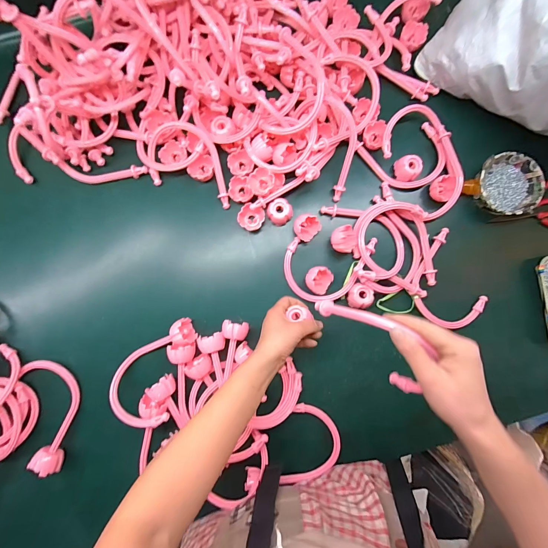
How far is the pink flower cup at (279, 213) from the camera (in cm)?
56.6
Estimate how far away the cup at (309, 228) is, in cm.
56.7
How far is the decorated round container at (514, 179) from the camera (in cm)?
56.6
